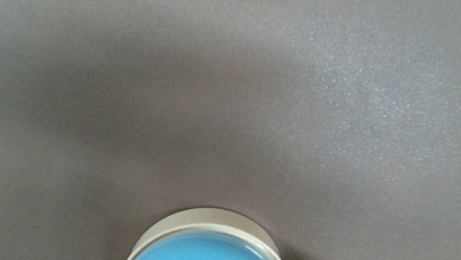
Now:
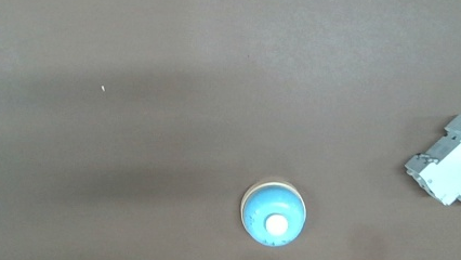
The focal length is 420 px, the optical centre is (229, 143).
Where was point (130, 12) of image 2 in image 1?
out of view
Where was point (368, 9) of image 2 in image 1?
out of view
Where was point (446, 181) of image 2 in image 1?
out of view
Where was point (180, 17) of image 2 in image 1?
out of view
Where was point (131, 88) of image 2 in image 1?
out of view
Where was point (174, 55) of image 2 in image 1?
out of view
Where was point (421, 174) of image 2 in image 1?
out of view
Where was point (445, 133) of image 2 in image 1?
out of view
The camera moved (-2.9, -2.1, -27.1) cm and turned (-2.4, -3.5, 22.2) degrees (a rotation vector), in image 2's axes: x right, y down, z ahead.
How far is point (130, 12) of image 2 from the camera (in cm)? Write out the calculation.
Same point in image 1: out of view, so can't triangulate
Depth ≈ 38.9 cm
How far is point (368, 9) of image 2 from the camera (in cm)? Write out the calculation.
Same point in image 1: out of view, so can't triangulate
Depth ≈ 38.6 cm
